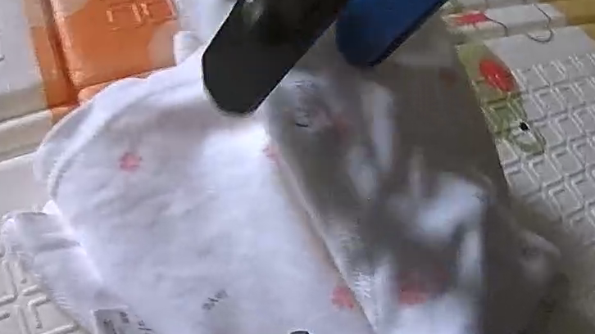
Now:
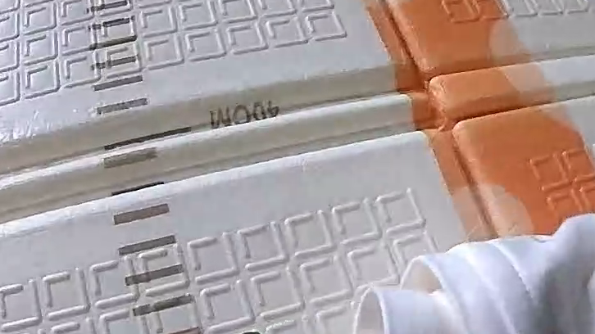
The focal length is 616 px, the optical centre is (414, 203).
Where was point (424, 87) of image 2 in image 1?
[75, 100]
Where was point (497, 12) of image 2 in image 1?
[166, 14]
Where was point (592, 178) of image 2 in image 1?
hidden
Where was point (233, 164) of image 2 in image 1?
out of view
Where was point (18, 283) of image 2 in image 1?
out of view
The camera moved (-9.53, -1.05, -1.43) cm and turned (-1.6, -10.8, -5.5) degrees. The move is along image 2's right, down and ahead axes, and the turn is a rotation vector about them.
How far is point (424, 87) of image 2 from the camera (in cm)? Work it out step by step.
Same point in image 1: (75, 100)
Lens distortion: too large to triangulate
Estimated depth: about 25.3 cm
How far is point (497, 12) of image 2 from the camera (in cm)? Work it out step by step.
Same point in image 1: (166, 14)
Lens distortion: too large to triangulate
Estimated depth: about 28.6 cm
